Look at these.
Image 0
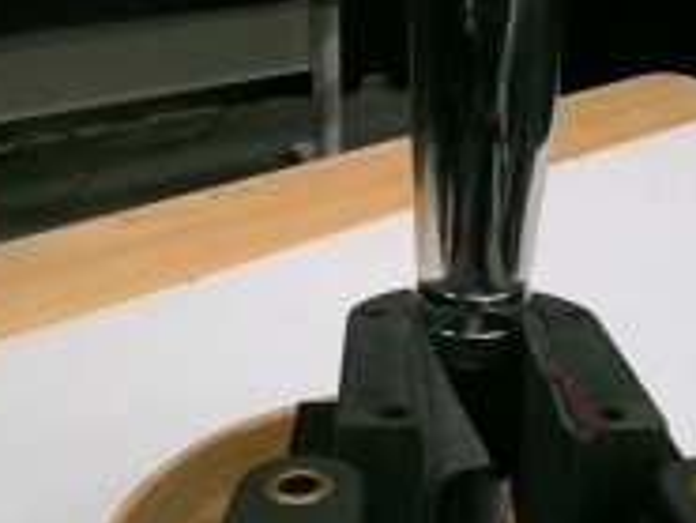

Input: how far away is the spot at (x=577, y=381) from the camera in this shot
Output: ~8.2 centimetres
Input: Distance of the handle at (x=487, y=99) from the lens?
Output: ~8.7 centimetres
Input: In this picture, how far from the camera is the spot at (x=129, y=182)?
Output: ~188.3 centimetres
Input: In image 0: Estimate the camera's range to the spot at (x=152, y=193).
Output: ~183.1 centimetres
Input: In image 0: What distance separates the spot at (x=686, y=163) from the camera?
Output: ~40.0 centimetres
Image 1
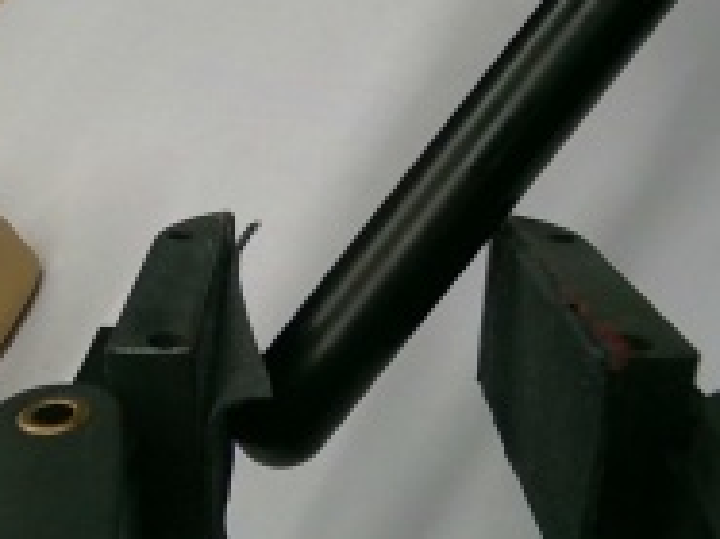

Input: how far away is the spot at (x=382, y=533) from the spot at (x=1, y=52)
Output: ~34.4 centimetres
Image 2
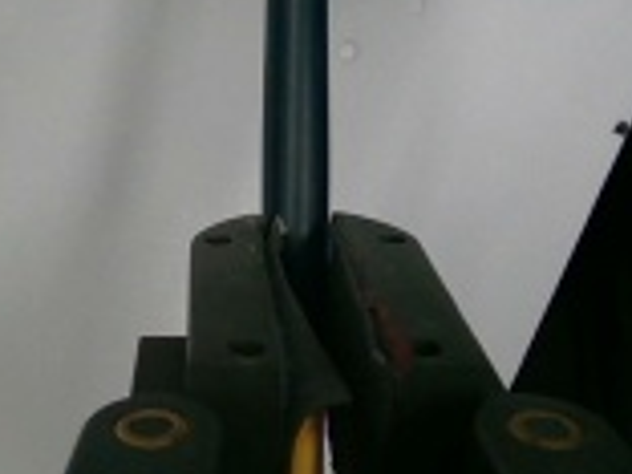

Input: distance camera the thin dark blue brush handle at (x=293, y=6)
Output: ~9.2 centimetres
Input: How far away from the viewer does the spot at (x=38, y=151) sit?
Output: ~15.3 centimetres
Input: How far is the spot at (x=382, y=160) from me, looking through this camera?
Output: ~16.7 centimetres
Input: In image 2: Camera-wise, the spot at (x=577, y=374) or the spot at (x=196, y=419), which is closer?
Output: the spot at (x=196, y=419)
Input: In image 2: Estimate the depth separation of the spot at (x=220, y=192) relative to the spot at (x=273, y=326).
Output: ~7.8 centimetres
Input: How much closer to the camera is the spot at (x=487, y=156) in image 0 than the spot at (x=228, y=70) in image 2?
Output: 6.9 centimetres
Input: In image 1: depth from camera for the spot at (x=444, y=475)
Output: ~15.6 centimetres
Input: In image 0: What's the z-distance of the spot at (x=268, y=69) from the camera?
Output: ~173.4 centimetres
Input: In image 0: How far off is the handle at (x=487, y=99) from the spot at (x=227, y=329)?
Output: ~21.0 centimetres
